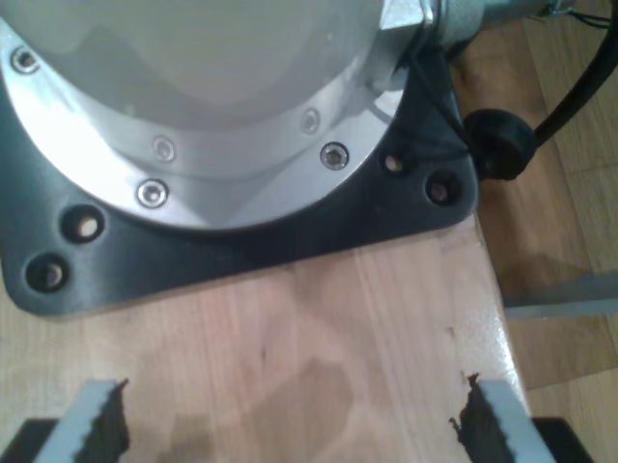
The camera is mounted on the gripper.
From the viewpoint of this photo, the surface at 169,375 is 0.177 m away.
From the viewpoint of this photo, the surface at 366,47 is 0.099 m away.
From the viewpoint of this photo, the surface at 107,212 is 0.170 m away.
